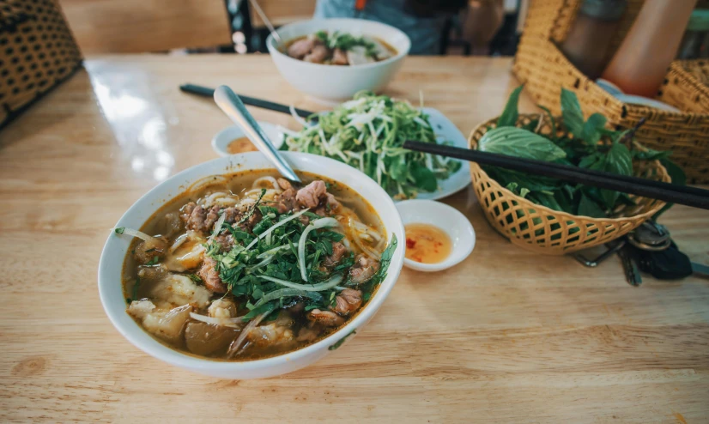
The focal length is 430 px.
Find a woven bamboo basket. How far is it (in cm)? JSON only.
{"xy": [550, 221], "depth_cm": 31.8}
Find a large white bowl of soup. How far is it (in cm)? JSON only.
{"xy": [251, 265], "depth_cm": 27.3}
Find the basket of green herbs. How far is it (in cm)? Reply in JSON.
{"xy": [556, 198], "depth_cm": 35.7}
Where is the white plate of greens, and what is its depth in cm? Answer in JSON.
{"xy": [383, 142], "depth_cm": 42.2}
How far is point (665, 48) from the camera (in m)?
0.453
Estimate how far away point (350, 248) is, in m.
0.302
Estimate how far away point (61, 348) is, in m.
0.292
